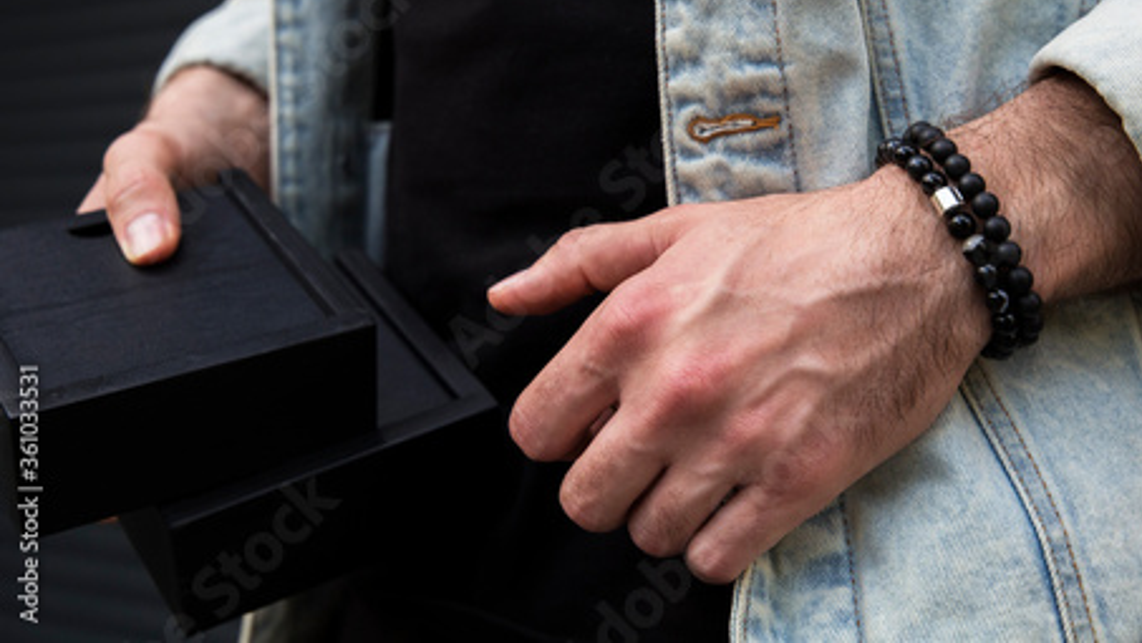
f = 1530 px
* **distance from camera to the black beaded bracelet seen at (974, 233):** 0.400 metres
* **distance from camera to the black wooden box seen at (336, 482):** 0.468 metres
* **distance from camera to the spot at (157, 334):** 0.450 metres
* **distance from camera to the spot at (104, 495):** 0.433 metres
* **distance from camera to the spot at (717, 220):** 0.415 metres
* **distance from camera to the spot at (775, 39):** 0.423 metres
